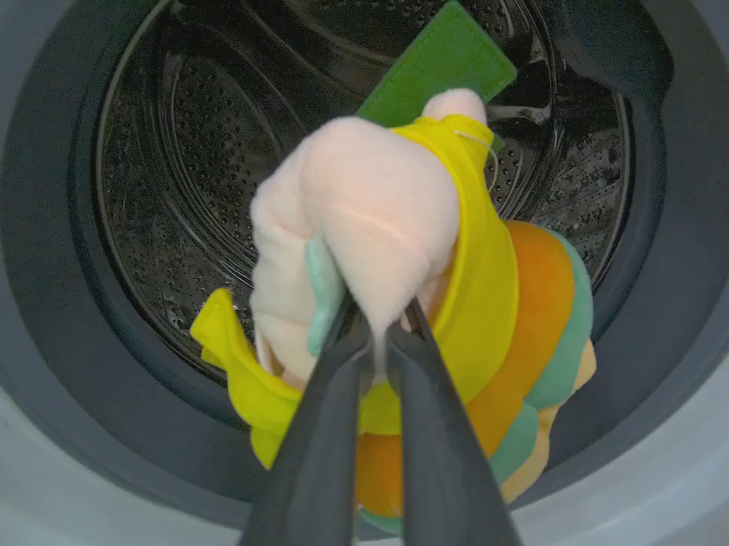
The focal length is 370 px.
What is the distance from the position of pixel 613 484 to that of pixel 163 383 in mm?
276

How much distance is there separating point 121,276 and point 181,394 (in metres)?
0.079

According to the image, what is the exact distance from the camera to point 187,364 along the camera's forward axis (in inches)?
10.06

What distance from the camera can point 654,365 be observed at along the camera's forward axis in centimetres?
18.0

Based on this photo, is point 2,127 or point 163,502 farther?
point 163,502

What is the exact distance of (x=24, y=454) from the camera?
17.1cm

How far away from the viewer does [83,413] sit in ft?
0.544

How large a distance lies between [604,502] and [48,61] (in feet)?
1.119

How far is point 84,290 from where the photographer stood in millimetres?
181

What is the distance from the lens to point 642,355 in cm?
18.7

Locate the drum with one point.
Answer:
(194, 190)

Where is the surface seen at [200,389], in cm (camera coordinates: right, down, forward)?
(-10.9, 7.7, 25.1)

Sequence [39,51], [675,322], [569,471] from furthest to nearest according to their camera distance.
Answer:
[569,471]
[675,322]
[39,51]

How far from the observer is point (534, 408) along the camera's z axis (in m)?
0.129

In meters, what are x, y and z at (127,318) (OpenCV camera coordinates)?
(-0.133, 0.025, 0.213)

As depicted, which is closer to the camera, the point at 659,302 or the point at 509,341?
the point at 509,341

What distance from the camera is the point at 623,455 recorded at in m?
0.199

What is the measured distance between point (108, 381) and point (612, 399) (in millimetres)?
264
